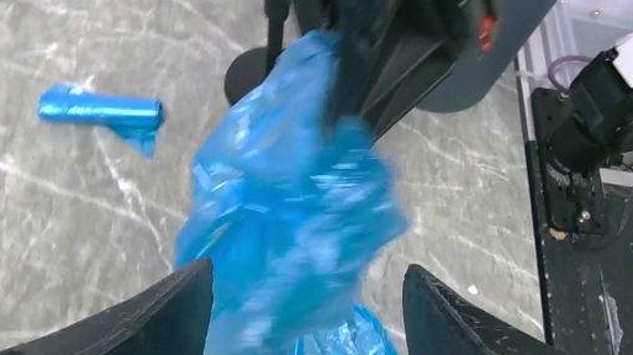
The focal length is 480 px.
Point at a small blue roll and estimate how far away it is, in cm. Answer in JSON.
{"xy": [63, 102], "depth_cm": 49.2}
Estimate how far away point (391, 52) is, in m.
0.189
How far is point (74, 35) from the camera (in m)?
0.559
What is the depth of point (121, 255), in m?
0.451
